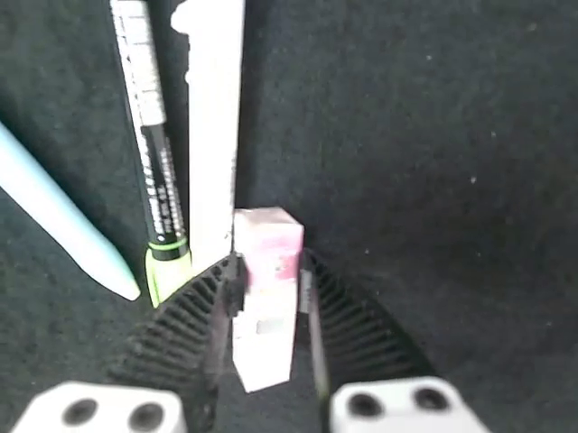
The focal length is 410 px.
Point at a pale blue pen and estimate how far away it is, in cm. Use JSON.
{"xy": [54, 217], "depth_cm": 11.7}
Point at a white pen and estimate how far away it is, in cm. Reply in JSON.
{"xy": [215, 118], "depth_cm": 10.4}
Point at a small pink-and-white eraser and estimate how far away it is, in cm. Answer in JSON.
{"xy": [268, 242], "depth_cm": 11.5}
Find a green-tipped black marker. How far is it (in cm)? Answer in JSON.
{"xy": [155, 172], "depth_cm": 11.2}
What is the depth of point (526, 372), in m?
0.15
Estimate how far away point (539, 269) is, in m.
0.13
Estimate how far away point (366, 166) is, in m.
0.11
